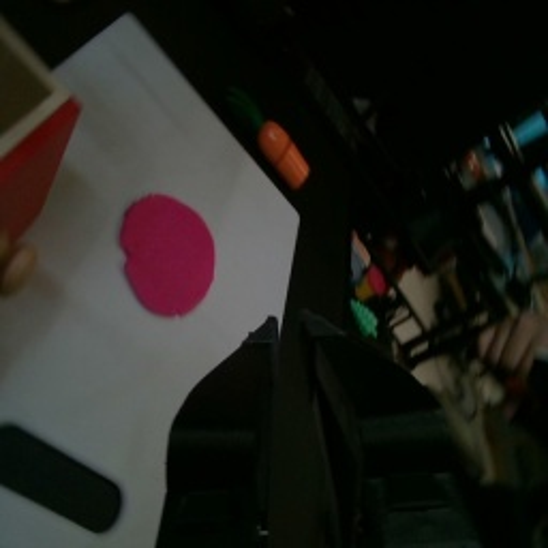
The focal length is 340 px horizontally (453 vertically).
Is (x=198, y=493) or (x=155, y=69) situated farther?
(x=155, y=69)

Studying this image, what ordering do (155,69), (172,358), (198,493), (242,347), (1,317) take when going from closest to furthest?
(198,493), (242,347), (1,317), (172,358), (155,69)

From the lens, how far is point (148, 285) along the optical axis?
26.1 centimetres

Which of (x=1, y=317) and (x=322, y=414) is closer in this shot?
(x=322, y=414)

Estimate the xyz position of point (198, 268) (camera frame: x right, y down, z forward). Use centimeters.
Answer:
(-6.9, -0.7, 29.8)

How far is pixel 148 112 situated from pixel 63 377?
0.219 meters

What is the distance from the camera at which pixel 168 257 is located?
28.3cm

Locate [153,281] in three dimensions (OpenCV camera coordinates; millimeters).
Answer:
(-98, 2, 265)

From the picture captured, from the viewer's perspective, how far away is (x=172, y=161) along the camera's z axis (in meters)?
0.330

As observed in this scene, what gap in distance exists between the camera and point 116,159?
290 mm

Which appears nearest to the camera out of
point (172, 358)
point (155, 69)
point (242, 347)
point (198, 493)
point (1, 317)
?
point (198, 493)

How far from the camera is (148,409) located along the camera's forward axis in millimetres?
227

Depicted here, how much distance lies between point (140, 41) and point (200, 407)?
1.283ft

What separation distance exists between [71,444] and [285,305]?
0.210m

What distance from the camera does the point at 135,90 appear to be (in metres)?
0.337

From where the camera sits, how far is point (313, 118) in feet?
1.902

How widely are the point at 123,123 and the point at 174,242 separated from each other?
0.338 feet

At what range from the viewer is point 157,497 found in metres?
0.209

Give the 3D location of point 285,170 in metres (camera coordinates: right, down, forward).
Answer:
(0.013, -0.106, 0.438)

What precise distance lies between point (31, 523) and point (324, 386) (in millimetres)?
173

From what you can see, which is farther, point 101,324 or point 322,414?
point 101,324

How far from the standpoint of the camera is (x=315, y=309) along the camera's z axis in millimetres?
377

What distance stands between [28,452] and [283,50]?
53.1cm
